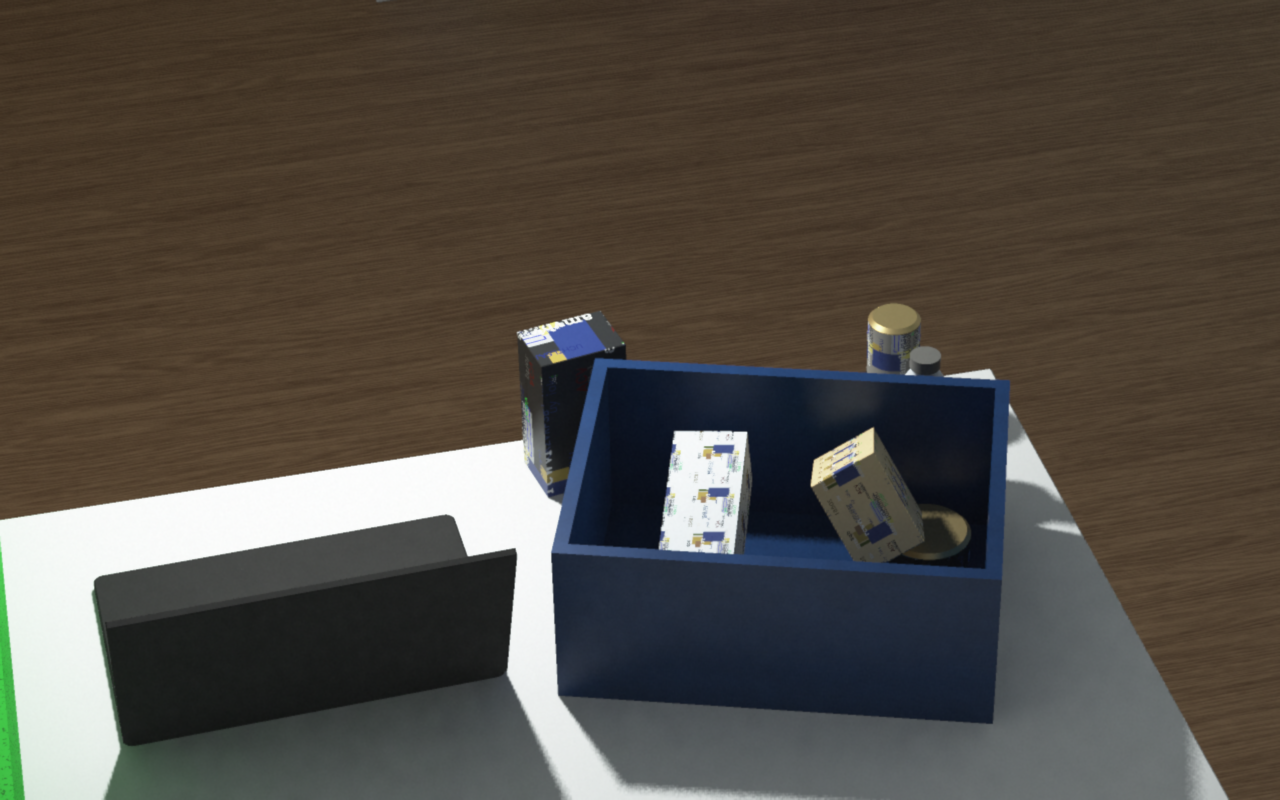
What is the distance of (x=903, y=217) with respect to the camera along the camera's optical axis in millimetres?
4999

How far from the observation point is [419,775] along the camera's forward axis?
2.748 metres

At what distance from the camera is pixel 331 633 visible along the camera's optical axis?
2700 millimetres

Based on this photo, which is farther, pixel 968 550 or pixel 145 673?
pixel 968 550

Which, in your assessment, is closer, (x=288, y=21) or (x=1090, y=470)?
(x=1090, y=470)

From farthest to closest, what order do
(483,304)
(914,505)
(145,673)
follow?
1. (483,304)
2. (914,505)
3. (145,673)

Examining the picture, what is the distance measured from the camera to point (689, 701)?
2815 millimetres

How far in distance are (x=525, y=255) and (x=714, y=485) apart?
2121 mm

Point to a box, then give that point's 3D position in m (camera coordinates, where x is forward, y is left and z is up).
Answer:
(559, 390), at (2.999, 0.079, 0.009)

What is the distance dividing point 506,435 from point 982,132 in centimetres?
114.4

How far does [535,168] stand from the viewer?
514.5cm

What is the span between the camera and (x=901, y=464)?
2984mm

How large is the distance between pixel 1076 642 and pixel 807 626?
29.2 cm

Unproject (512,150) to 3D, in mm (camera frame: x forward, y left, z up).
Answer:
(5193, 216, 423)

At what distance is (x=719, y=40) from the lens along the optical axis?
5481mm

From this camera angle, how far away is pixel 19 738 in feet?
9.183

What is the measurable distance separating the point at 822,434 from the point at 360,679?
1.703 ft

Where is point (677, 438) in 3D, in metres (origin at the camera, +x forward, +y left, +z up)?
(2.897, -0.035, -0.036)
